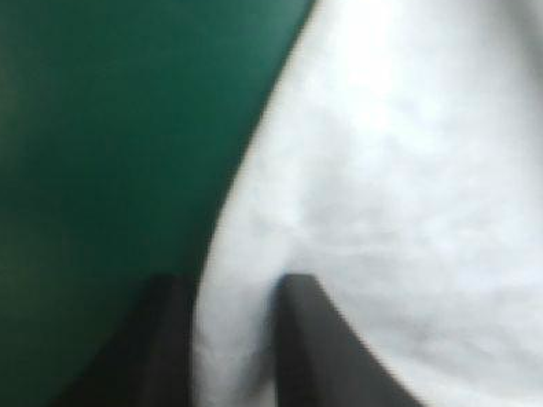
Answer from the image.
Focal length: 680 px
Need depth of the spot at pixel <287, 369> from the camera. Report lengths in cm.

It's about 10.5 centimetres away.

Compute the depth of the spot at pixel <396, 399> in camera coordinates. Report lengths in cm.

8.2 centimetres.

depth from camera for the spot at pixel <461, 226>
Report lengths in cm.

Depth: 11.6 centimetres.

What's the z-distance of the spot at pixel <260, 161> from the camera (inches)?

It's 4.2 inches away.

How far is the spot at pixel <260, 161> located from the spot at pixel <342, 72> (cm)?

Roughly 1.9 centimetres.

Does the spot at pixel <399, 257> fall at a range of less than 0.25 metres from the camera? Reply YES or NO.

YES

